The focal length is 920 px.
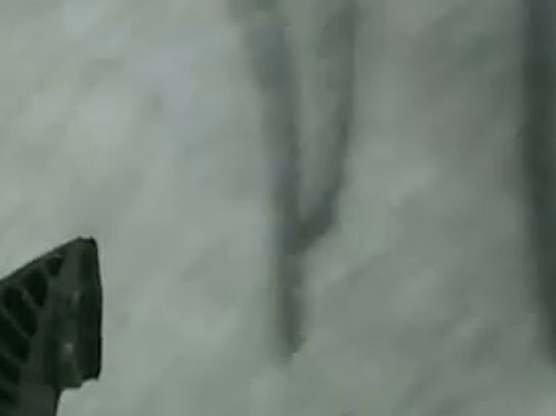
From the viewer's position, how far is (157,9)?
21.7 cm

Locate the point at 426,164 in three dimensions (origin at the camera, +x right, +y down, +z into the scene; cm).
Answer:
(3.9, -1.2, 24.6)

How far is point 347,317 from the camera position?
25.6cm

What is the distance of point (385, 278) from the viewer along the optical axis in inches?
10.03

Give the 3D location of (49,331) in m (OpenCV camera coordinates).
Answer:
(-0.026, 0.014, 0.106)

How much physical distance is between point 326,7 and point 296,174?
0.043 metres

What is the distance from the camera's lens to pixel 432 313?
0.856 ft

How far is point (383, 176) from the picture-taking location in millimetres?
245

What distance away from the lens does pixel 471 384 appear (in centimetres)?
27.1

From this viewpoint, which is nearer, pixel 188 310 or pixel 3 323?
pixel 3 323

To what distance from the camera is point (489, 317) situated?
265 mm

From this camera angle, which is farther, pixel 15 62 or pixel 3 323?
pixel 15 62

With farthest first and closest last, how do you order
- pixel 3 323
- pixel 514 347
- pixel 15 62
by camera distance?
pixel 514 347 → pixel 15 62 → pixel 3 323

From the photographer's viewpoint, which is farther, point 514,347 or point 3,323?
point 514,347

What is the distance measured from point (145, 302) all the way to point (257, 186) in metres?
0.043

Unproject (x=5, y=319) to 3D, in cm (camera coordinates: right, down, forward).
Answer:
(-3.0, 1.2, 10.2)

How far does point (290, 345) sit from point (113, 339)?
0.158ft

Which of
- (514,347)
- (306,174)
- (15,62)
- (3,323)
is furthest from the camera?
(514,347)

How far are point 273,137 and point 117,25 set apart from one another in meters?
0.049

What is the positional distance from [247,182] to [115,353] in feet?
0.192

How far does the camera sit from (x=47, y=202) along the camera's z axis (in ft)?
0.747

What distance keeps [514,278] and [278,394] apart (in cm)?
7.2

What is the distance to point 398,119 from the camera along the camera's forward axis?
240mm
